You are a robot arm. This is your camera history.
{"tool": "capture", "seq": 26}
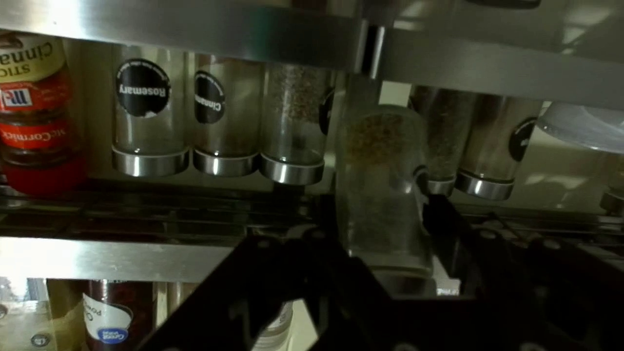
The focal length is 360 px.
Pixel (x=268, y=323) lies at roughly 12 cm from the camera.
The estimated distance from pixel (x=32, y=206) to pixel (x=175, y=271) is 11 cm.
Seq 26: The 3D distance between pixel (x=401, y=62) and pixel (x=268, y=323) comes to 13 cm.
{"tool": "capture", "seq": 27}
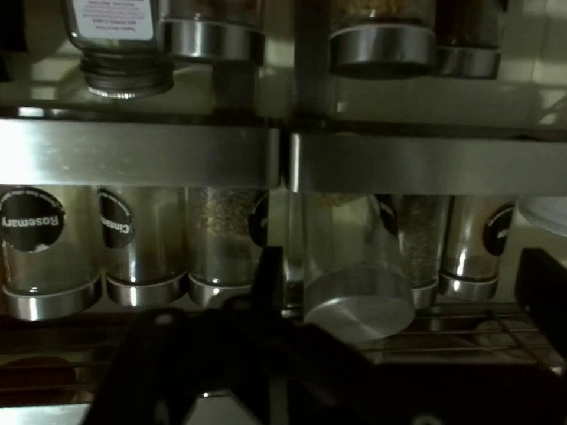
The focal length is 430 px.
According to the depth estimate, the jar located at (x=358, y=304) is 17 cm from the camera.
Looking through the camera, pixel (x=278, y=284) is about 13 cm away.
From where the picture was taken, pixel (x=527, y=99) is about 26 cm away.
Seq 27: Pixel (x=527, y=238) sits 29 cm from the camera.
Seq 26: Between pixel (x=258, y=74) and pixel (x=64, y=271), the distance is 15 cm.
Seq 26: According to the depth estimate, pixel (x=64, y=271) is 19 cm from the camera.
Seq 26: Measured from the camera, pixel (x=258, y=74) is 22 cm away.
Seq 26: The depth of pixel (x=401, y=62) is 17 cm.
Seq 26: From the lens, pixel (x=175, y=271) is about 20 cm away.
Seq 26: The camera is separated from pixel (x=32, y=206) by 23 cm.
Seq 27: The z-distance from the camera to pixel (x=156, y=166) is 17 cm.
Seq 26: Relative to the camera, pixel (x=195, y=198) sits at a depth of 27 cm.
